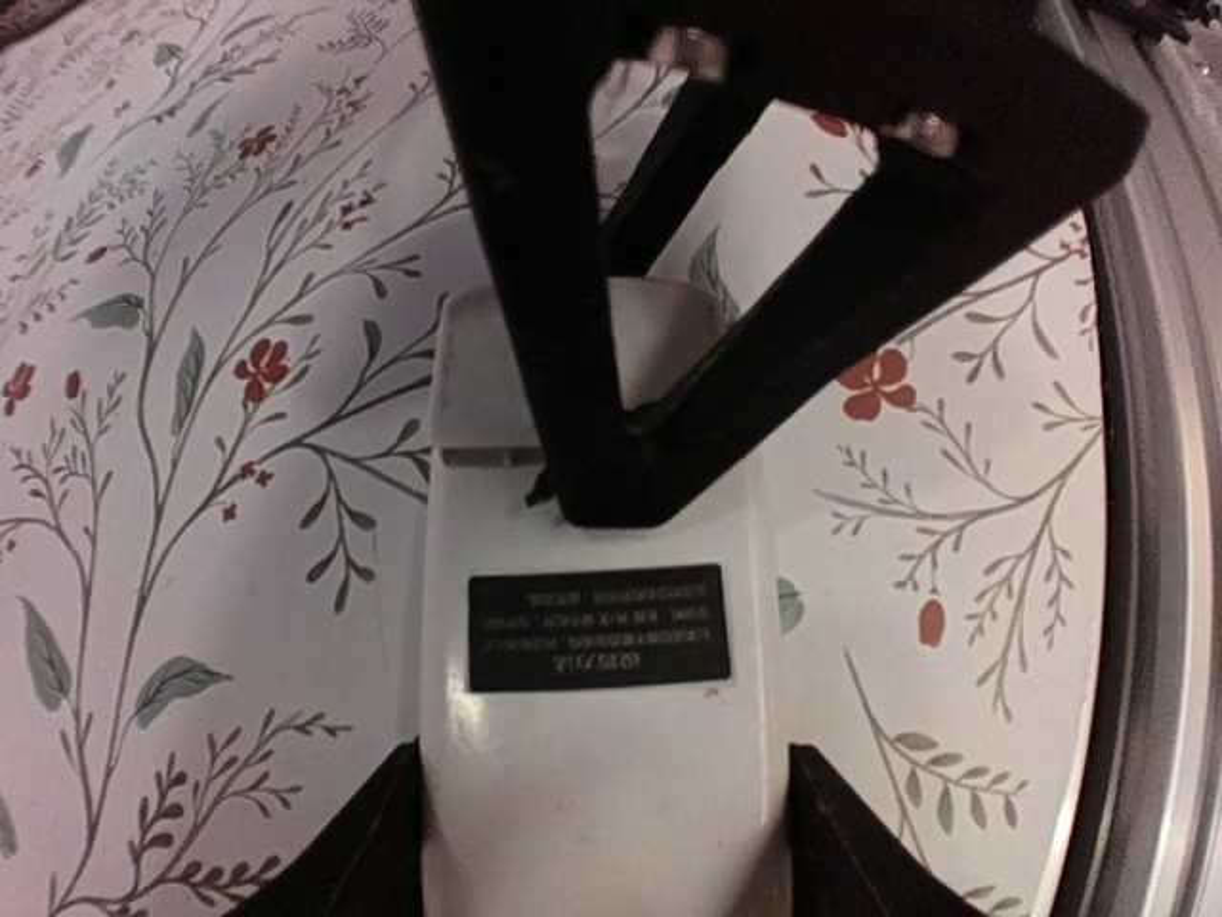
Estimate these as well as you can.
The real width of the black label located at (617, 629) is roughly 1.6 centimeters.
